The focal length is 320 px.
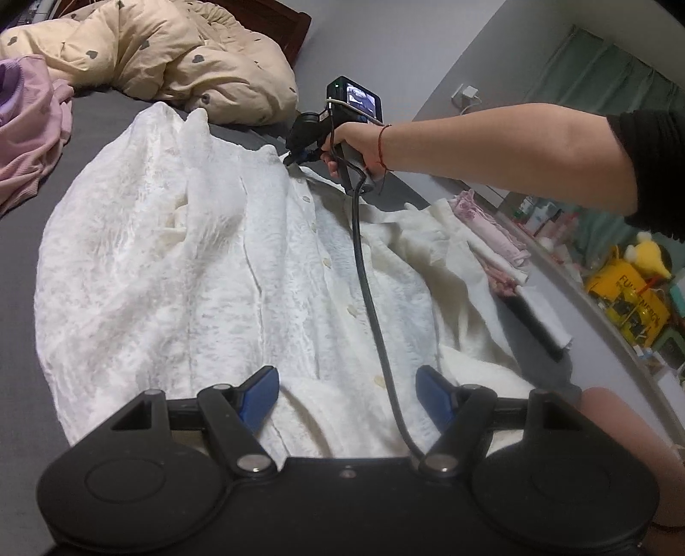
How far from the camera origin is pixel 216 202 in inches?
8.82

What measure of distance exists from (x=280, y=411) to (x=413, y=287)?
24.0 centimetres

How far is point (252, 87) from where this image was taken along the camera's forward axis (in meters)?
0.526

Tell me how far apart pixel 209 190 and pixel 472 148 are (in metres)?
0.254

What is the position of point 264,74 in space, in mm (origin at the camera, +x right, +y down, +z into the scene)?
(-187, -479, 557)

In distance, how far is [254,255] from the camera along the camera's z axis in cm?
23.1

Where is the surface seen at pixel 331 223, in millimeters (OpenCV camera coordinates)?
(-25, -95, 426)

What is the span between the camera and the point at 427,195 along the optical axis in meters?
1.061

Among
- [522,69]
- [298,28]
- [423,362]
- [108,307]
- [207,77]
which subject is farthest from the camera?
[298,28]

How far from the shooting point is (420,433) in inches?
7.56

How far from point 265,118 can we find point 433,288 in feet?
1.753

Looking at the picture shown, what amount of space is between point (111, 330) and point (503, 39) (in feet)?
5.241

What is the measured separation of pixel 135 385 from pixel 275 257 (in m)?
0.162

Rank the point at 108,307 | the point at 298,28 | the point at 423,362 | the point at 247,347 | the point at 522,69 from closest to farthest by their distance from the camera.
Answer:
the point at 108,307, the point at 247,347, the point at 423,362, the point at 522,69, the point at 298,28

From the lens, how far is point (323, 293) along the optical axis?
0.252 m

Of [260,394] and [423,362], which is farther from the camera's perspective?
[423,362]

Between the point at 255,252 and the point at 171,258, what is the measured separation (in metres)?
0.087

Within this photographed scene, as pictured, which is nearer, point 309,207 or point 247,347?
point 247,347

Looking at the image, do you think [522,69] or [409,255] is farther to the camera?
[522,69]

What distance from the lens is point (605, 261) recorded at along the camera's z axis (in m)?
1.040

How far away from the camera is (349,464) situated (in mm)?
61

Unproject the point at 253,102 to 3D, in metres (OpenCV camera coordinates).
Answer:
(-0.199, -0.392, 0.549)

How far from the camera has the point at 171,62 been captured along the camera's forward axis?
1.406ft
